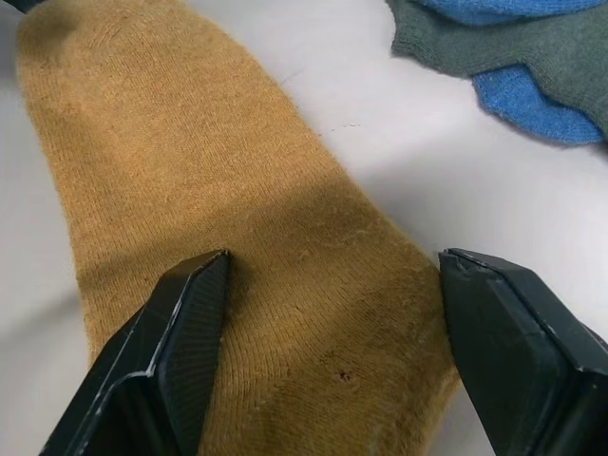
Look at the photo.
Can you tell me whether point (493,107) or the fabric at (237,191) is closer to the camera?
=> fabric at (237,191)
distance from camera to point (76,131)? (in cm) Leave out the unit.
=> 12.1
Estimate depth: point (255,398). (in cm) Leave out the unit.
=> 8.4
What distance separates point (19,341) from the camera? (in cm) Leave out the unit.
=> 9.5
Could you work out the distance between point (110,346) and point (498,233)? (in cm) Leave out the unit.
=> 10.5
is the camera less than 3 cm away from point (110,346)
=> nope
